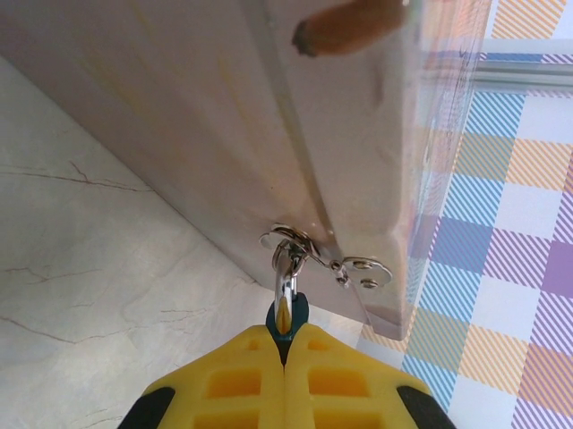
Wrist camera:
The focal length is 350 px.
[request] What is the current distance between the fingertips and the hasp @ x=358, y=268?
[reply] 3.1 cm.
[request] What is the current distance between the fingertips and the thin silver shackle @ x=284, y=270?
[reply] 2.1 cm.
